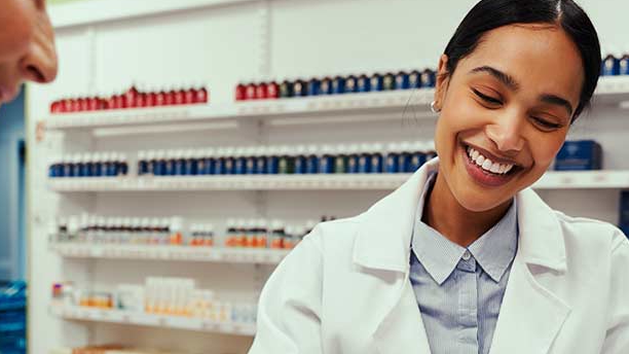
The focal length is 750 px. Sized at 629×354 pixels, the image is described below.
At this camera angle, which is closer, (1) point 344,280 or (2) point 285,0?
(1) point 344,280

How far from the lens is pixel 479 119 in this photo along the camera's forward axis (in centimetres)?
147

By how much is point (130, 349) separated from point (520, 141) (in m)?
3.97

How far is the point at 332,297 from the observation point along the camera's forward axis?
4.89ft

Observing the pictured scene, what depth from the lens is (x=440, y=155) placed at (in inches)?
62.4

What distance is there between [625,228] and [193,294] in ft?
7.67

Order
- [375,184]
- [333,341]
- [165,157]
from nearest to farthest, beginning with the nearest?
[333,341] → [375,184] → [165,157]

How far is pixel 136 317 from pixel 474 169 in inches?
133

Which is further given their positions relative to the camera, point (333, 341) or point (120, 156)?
point (120, 156)

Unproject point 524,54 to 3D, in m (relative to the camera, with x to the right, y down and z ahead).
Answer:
(0.39, -0.22, 1.42)

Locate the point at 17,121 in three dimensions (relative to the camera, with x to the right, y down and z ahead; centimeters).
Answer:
(-349, -64, 883)

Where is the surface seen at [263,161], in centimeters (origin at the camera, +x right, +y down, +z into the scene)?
(-28, -8, 418)

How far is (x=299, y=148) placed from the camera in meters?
4.05

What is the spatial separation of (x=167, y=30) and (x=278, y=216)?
4.98 feet

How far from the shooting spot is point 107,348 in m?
4.86

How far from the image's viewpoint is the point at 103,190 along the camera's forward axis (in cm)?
500

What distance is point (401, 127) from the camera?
13.5ft

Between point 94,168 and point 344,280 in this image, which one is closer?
point 344,280

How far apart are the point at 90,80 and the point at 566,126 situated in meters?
4.35

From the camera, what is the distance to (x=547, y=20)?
1.44 m

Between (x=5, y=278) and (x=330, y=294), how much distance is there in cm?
872

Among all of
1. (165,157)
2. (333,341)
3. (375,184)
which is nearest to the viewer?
(333,341)

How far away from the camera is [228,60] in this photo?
475 centimetres
